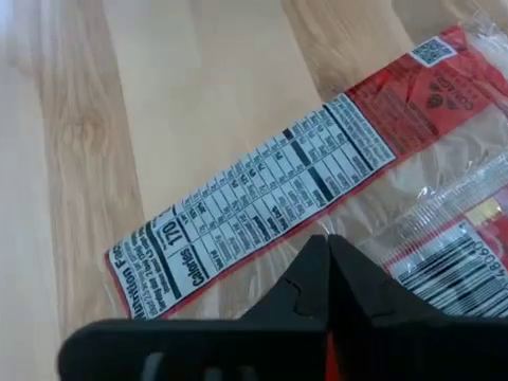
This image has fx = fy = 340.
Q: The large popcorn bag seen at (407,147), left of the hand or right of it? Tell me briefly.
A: Right, I think.
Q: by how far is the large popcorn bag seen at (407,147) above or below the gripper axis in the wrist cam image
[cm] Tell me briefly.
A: Around 2.8 cm up, I think.
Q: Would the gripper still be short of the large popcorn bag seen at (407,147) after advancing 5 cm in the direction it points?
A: No
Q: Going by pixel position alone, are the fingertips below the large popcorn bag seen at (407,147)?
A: Yes.
